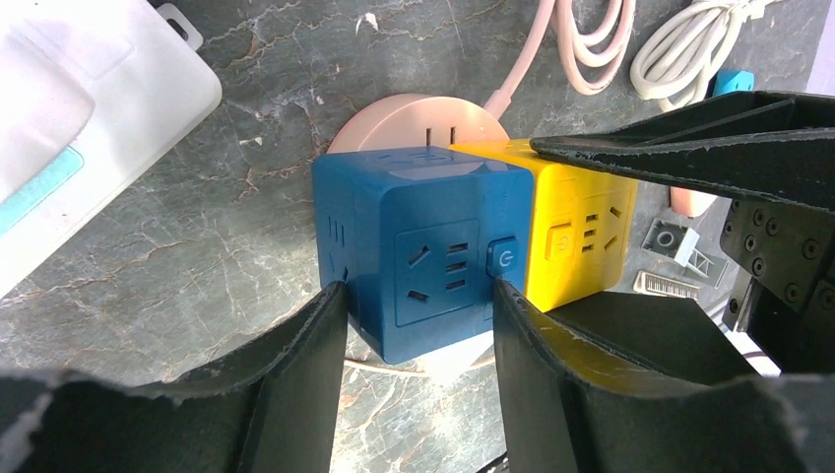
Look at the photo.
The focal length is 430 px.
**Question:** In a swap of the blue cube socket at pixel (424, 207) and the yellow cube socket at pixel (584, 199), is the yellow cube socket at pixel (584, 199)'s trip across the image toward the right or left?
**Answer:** Left.

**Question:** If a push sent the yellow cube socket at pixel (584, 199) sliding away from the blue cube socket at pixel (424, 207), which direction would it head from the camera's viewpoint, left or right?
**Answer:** Right.

